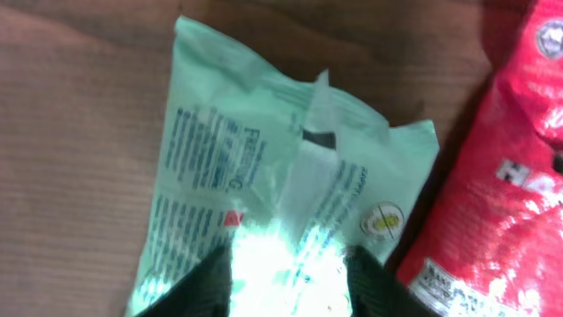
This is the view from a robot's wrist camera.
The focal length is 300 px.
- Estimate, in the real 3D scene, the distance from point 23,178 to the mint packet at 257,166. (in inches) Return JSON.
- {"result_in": 3.5}
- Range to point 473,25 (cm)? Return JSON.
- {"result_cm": 9.2}
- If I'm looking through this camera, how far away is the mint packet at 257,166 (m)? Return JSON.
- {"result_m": 0.092}
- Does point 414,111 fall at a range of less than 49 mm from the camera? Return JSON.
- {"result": false}
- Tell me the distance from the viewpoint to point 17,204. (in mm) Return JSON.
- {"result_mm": 112}
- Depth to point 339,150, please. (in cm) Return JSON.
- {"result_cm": 8.9}
